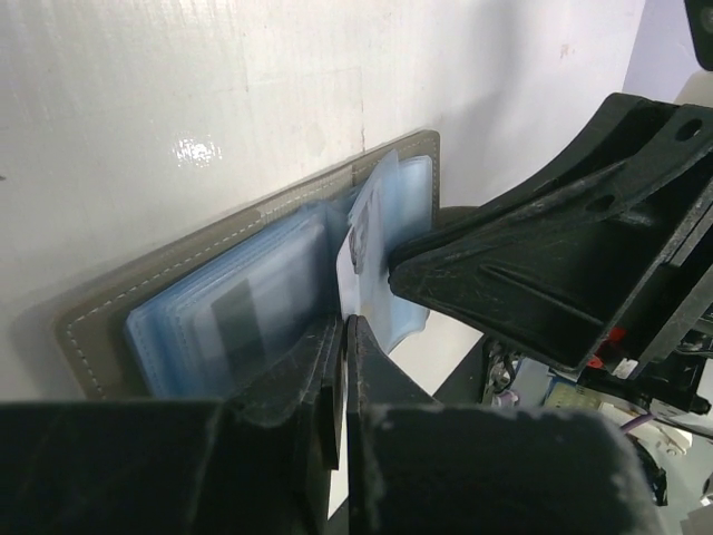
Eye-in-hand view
The card holder near x=90, y=337, left of the hand or right of it? Tell me briefly. -> Hmm, left.
